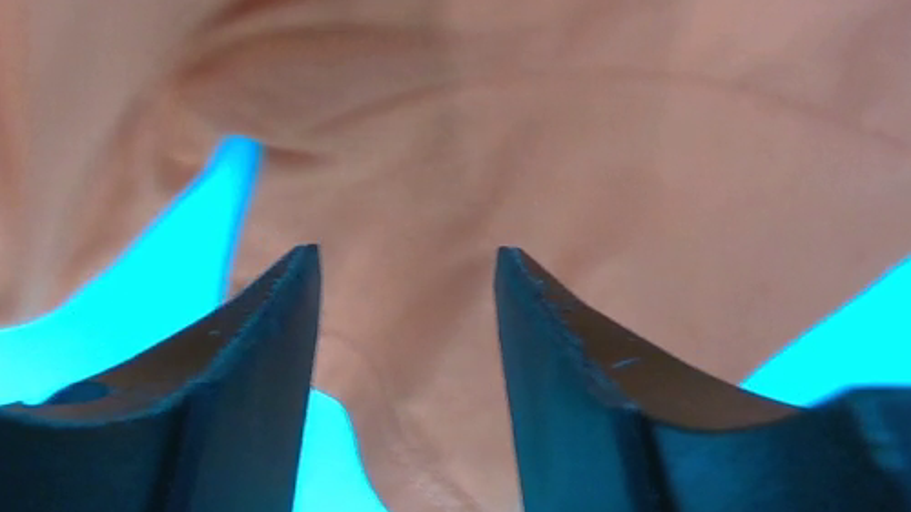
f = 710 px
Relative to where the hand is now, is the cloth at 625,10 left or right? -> right
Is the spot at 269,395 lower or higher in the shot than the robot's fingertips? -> lower
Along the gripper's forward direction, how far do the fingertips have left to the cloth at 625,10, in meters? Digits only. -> 0.071
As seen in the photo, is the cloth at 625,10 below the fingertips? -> no
